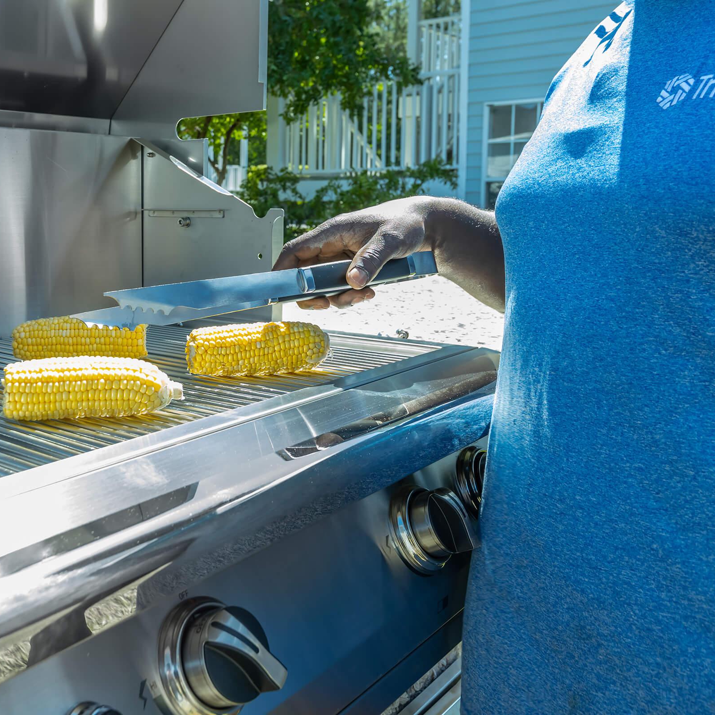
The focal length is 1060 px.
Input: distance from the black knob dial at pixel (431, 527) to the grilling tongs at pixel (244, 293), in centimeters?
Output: 27.5 cm
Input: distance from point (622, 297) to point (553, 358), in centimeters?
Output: 6.7 cm
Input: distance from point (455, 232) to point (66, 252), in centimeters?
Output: 51.8 cm
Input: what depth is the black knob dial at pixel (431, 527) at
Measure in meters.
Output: 0.825 m
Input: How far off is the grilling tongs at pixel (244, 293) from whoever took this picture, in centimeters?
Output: 95.7 cm
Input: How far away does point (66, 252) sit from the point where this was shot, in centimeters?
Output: 131.5 cm
